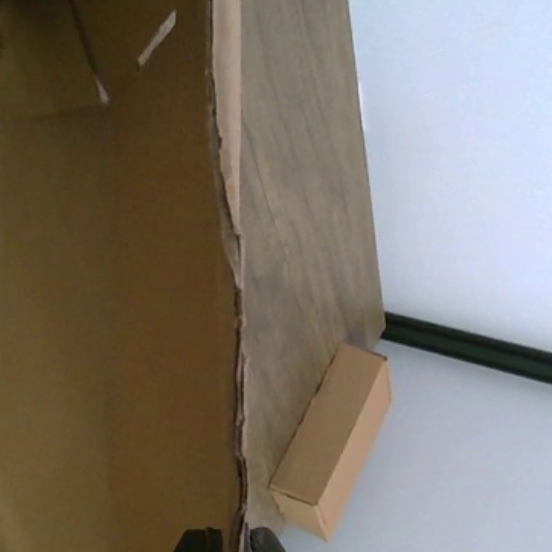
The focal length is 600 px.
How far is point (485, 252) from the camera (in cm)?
65.1
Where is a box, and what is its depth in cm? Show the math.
Pixel: (314, 481)
Endpoints: (294, 524), (374, 354)
Apparent span = sqrt((374 - 294)^2 + (524 - 354)^2) = 188 px
True span: about 19.7 cm
Depth = focal length * true span / apparent span = 600 * 19.7 / 188 = 62.9 cm
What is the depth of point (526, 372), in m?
0.737
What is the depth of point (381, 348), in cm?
82.7
